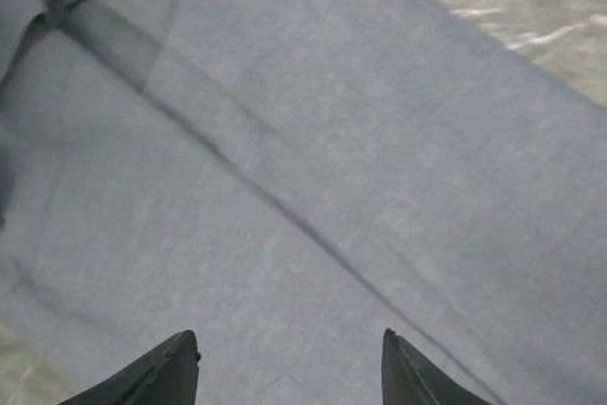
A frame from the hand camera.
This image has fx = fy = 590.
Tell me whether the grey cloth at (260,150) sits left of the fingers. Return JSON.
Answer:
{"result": true}
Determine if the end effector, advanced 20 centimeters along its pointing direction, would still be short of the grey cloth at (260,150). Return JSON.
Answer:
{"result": false}
